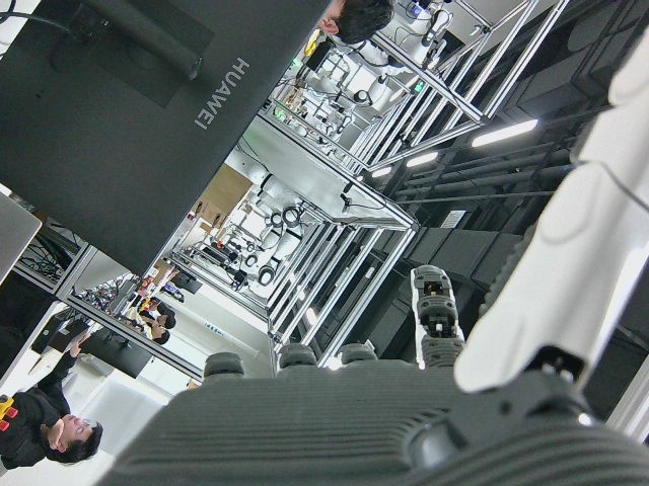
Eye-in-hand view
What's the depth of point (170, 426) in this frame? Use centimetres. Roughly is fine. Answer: Around 8 cm.
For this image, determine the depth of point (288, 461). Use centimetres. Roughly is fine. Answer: The camera is 8 cm from point (288, 461).
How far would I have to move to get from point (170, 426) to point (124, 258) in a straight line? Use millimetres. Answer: Around 587 mm.
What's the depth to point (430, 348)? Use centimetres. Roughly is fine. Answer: Point (430, 348) sits about 17 cm away.
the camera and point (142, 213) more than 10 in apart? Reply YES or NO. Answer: YES
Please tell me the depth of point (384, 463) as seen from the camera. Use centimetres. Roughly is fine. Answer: Estimated at 8 cm.
